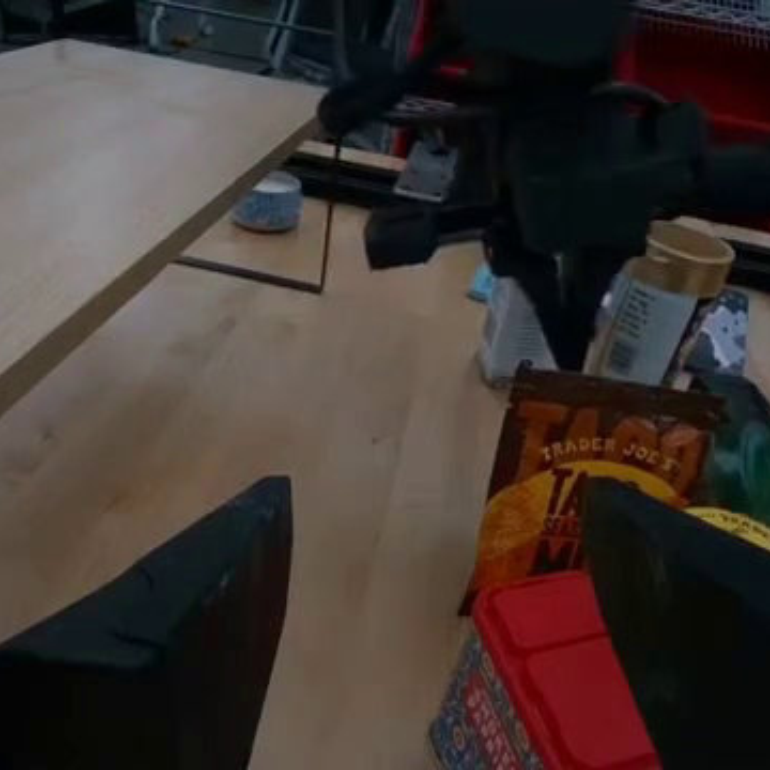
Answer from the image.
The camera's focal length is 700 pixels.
### To blur out the brown packet @ (x=589, y=426) for privacy, which half of the image should I blur, right or left?
right

### Is the gripper's horizontal pixel coordinate larger or smaller than the brown packet @ (x=589, y=426)'s, when x is measured from the right edge of the camera image?
larger

